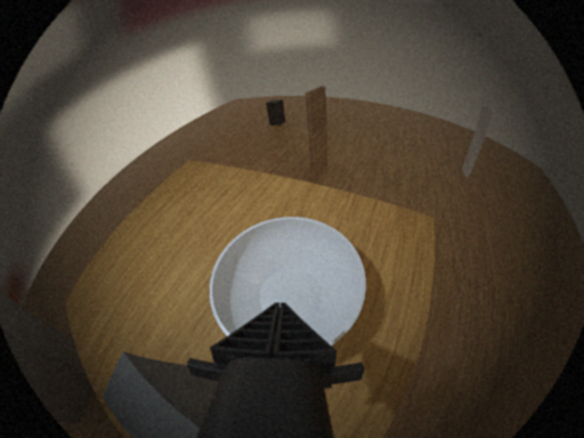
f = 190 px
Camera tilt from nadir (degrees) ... 43
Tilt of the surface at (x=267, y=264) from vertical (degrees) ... 56
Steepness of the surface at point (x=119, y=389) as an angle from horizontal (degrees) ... 0
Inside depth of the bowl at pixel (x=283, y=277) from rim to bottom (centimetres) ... 8.1
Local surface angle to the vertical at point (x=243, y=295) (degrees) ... 52
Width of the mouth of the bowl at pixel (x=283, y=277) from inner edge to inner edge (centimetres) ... 22.6
